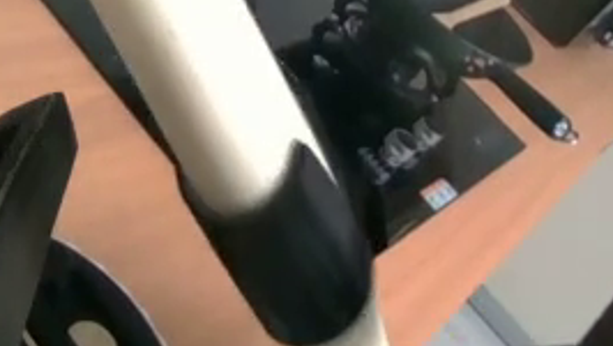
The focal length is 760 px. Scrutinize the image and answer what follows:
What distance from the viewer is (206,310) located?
0.589 m

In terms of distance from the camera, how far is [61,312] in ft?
0.820

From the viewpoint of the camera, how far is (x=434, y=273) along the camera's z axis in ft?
2.357

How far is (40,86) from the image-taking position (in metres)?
0.641

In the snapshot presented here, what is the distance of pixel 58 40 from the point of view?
2.302ft

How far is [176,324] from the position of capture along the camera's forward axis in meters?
0.557

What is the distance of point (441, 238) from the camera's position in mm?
768
